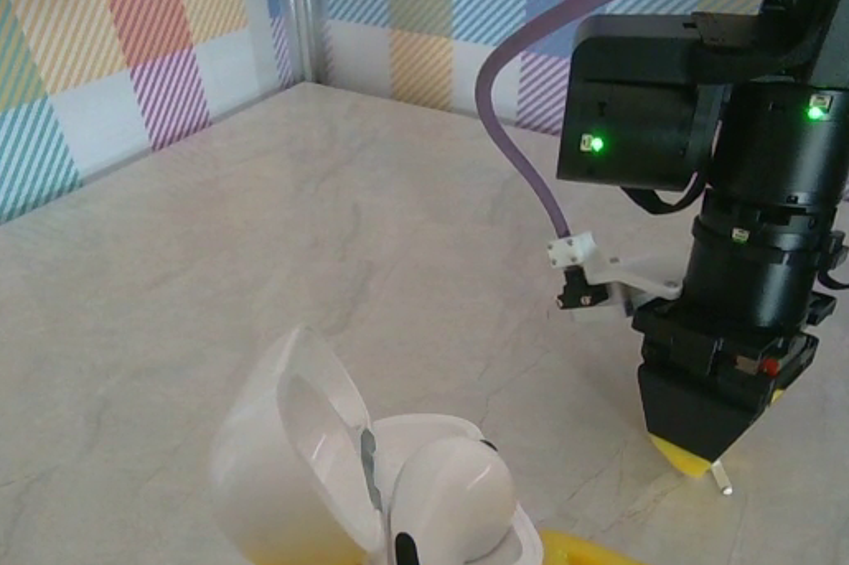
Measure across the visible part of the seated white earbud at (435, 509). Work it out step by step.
Real size ≈ 1.4 cm
Edge pixels: (389, 509), (515, 509)
Size in pixels = 515 - 389 = 126 px
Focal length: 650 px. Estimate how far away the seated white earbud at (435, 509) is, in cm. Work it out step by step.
Depth = focal length · real size / size in pixels = 650 · 1.4 / 126 = 7.2 cm
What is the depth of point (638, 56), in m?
0.256
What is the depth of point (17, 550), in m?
0.315
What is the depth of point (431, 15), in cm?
74.8
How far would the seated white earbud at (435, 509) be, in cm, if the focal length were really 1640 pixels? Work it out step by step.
Depth = focal length · real size / size in pixels = 1640 · 1.4 / 126 = 18.2 cm
